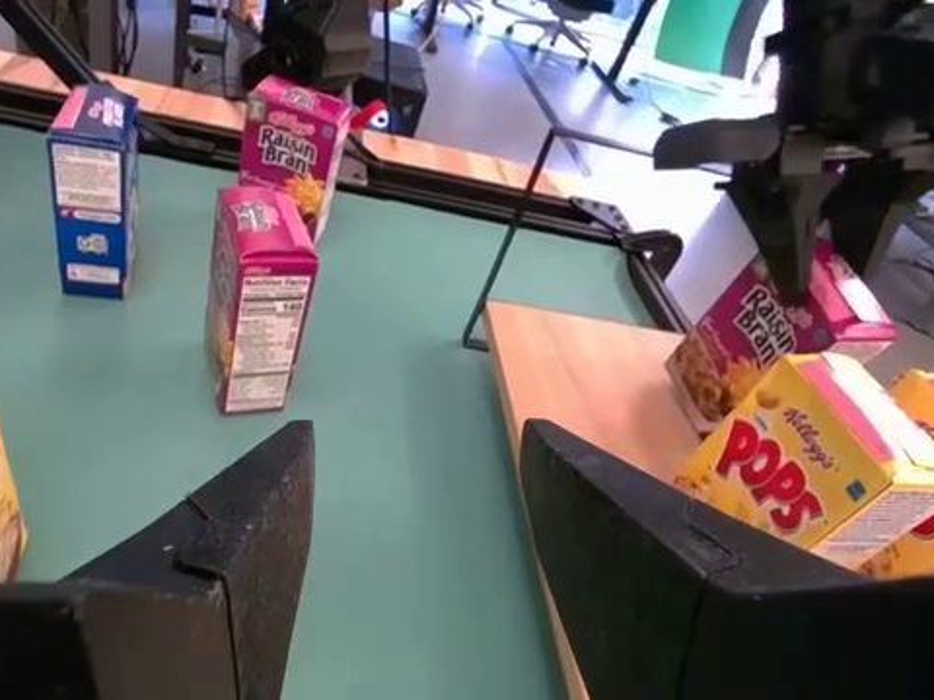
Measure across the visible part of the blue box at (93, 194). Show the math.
True span ~ 13.6 cm
Opposite edges: (93, 86), (93, 294)
Apparent span = 294 - 86 = 208 px
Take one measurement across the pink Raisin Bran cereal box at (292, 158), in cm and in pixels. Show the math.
True span ~ 7.8 cm
Opposite edges: (243, 146), (337, 169)
Apparent span = sqrt((337 - 243)**2 + (169 - 146)**2) = 97 px
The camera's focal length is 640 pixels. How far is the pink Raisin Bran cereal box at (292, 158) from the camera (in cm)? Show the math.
Distance = focal length * true span / apparent span = 640 * 7.8 / 97 = 51.5 cm
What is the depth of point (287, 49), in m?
0.517
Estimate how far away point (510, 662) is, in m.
0.319
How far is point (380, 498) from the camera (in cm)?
37.5
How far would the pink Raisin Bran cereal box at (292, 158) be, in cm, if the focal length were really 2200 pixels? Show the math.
Distance = focal length * true span / apparent span = 2200 * 7.8 / 97 = 176.9 cm
